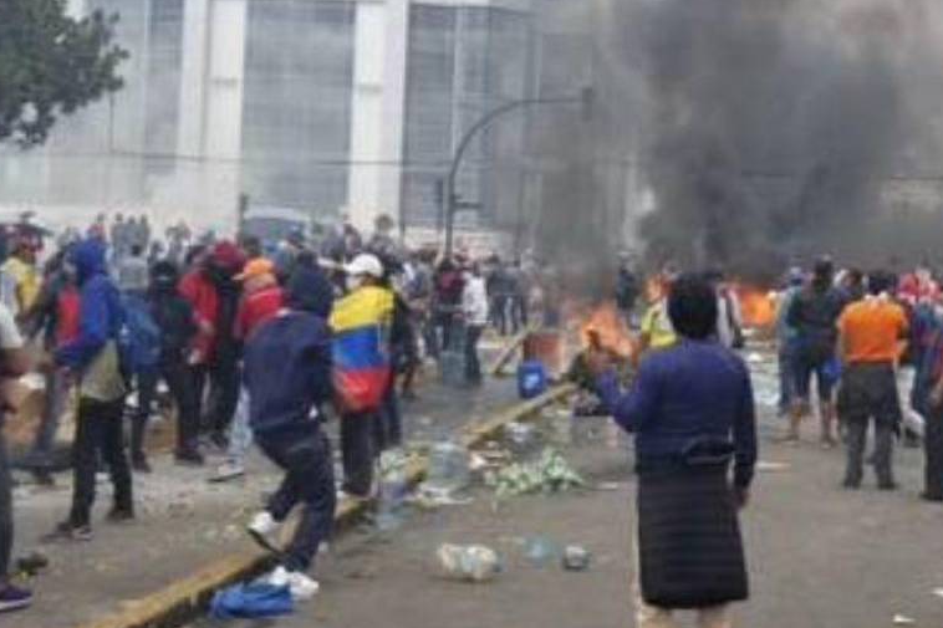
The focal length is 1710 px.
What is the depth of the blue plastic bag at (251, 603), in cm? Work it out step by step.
Edges: (209, 602), (295, 601)
Actual span: about 36.1 cm
Span in pixels = sqrt((295 - 209)^2 + (602 - 601)^2) = 86 px
Depth = focal length * actual span / span in pixels = 1710 * 36.1 / 86 = 717.8 cm
